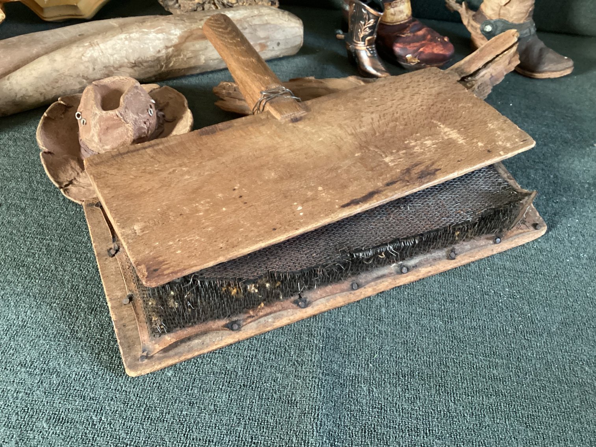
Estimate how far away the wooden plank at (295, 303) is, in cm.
37.6
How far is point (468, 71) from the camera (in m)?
0.381
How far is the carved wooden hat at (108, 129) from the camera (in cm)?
40.6
